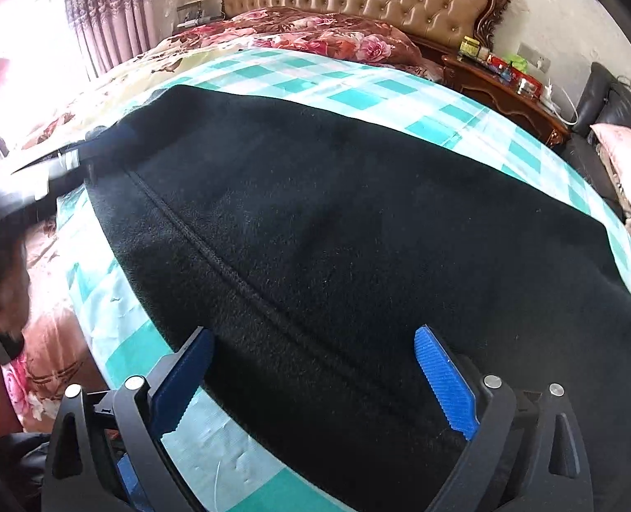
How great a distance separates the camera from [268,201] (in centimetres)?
15.7

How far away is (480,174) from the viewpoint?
17.9 cm

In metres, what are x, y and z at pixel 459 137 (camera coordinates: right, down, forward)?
(0.164, -0.137, 0.236)

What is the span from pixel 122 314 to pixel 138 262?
36 mm

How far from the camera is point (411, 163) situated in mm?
185

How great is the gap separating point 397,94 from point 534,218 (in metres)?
0.255

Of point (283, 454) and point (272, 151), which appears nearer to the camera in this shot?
point (283, 454)

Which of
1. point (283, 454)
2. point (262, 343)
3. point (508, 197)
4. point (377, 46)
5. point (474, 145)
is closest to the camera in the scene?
point (283, 454)

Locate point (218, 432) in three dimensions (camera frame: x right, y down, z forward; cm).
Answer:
(-4.6, 8.4, 9.4)

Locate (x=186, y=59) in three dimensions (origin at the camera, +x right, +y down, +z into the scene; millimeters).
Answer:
(-358, -546, 480)

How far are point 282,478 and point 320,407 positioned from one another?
4.2 centimetres

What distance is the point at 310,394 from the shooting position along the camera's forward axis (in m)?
0.099

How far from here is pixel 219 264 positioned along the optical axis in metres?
0.133

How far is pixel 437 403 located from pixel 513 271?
100 millimetres

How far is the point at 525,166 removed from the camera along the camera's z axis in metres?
0.221

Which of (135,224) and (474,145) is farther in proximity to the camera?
(474,145)

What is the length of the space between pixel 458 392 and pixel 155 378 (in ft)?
0.330

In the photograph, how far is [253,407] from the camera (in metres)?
0.095

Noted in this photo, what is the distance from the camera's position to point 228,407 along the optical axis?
0.095 metres

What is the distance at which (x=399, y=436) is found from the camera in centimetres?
8.7

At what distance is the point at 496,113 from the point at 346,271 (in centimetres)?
43.7

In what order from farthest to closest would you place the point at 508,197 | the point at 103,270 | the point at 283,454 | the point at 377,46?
1. the point at 377,46
2. the point at 508,197
3. the point at 103,270
4. the point at 283,454

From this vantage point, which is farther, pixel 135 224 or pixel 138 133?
pixel 138 133
